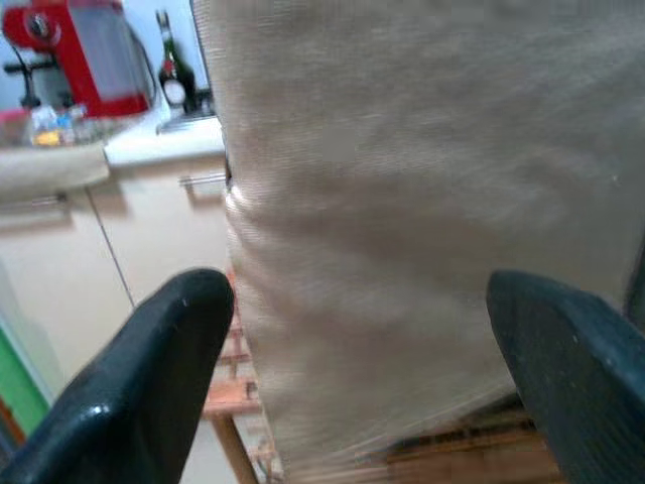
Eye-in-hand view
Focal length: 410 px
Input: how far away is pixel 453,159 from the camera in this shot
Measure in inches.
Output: It's about 8.3 in away.
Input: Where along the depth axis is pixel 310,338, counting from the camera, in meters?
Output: Pixel 310,338 sits about 0.255 m away.
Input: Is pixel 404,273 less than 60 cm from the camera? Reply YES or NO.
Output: YES.
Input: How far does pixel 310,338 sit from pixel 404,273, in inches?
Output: I get 2.8 in.
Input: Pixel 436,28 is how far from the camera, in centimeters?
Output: 18.0 cm.
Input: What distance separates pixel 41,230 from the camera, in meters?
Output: 0.840 m, roughly.
